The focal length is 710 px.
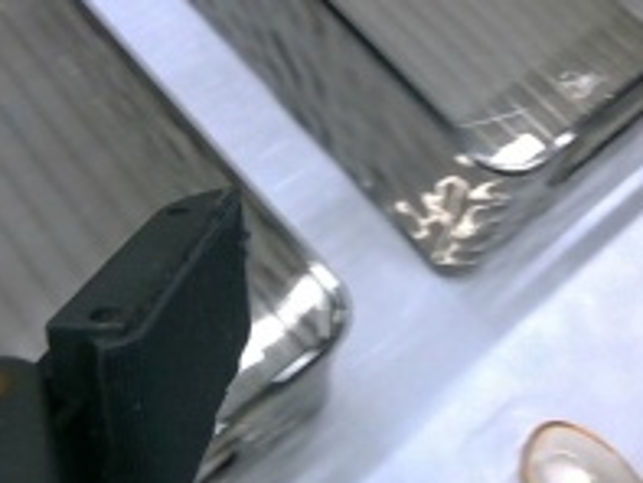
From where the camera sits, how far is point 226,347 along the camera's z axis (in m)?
0.094

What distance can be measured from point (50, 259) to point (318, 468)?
0.107m

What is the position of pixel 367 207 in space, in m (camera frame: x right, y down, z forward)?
(0.017, -0.012, 0.251)

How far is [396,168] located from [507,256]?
58 mm

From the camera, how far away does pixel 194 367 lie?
8.4cm

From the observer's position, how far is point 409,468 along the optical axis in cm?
21.6

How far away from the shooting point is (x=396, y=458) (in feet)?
0.711

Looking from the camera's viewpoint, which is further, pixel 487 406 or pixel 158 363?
pixel 487 406

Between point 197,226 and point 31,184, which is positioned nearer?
point 197,226

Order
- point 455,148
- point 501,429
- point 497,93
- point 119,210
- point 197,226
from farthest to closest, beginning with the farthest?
point 497,93 > point 119,210 > point 501,429 > point 455,148 > point 197,226

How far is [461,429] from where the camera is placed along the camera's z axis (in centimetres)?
22.0

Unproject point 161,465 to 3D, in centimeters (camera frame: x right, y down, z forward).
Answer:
(-1.6, 2.3, 7.7)

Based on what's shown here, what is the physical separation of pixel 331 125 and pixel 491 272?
7.4 cm

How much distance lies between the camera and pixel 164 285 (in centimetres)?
7.7

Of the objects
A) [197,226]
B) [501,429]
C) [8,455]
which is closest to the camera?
[8,455]

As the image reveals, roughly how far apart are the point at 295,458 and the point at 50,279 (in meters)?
0.095

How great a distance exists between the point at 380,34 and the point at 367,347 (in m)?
0.128

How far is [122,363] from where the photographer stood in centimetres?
6.9

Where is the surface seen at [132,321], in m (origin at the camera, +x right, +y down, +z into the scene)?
(-0.017, 0.007, 0.071)

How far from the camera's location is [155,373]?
7.3 centimetres

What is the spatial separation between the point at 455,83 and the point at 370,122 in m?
0.075

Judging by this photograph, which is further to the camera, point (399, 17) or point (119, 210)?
point (399, 17)

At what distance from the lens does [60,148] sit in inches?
10.09
